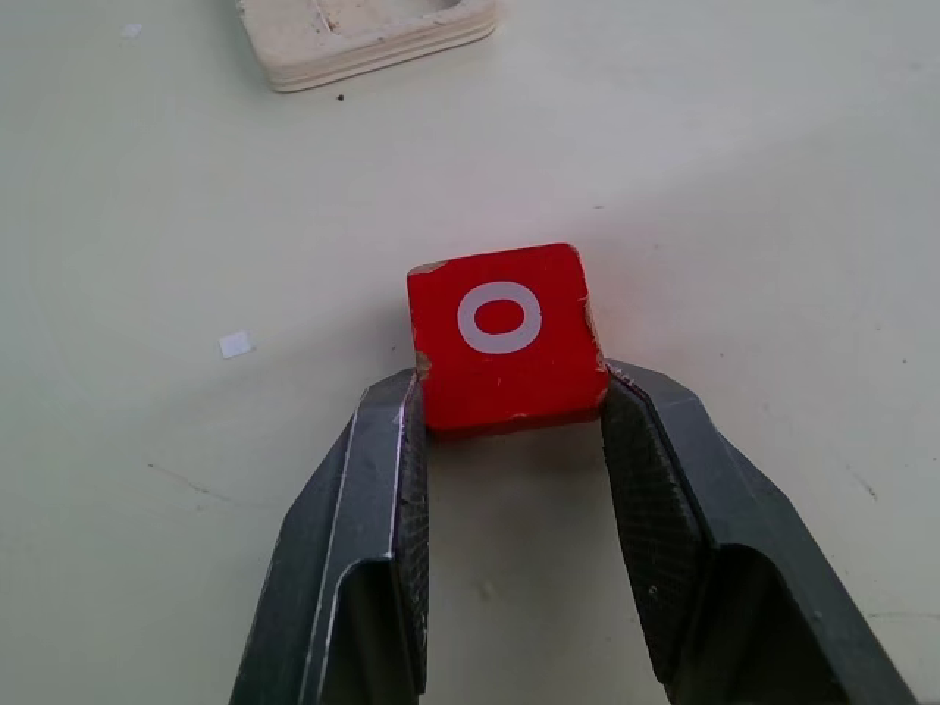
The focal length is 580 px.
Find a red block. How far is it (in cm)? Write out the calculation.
Position in the image: (510, 360)
Edge pixels: (417, 355), (593, 327)
Size in pixels = √((593 − 417)² + (355 − 327)²) = 178 px
Physical size ≈ 3.0 cm
Distance = focal length × physical size / size in pixels = 580 × 3.0 / 178 = 9.8 cm
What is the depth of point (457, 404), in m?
0.094
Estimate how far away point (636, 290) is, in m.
0.118
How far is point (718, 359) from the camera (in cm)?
11.0
